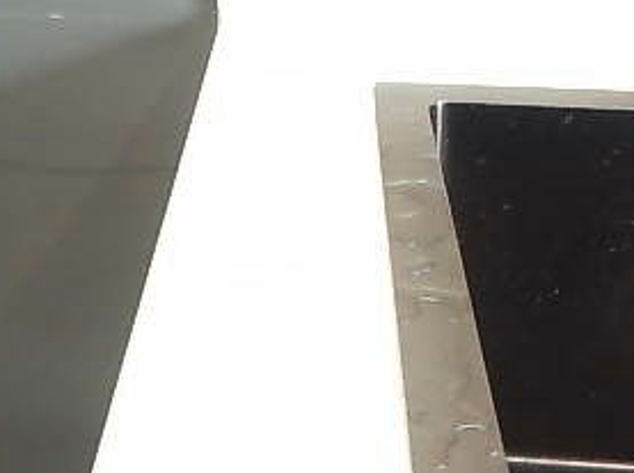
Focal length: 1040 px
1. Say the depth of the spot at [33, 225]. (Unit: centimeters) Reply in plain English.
Measured from the camera, the spot at [33, 225] is 69.3 centimeters away.
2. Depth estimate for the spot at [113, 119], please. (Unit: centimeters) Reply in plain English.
The spot at [113, 119] has a depth from the camera of 65.5 centimeters.
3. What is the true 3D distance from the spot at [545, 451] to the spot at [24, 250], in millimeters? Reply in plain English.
The estimated distance from the spot at [24, 250] to the spot at [545, 451] is 360 millimeters.
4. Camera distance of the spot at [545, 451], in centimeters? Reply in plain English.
From where the picture was taken, the spot at [545, 451] is about 57.7 centimeters away.
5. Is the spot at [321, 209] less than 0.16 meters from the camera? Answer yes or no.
No.
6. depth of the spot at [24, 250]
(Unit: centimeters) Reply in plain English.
Seen from the camera, the spot at [24, 250] lies at a depth of 70.2 centimeters.
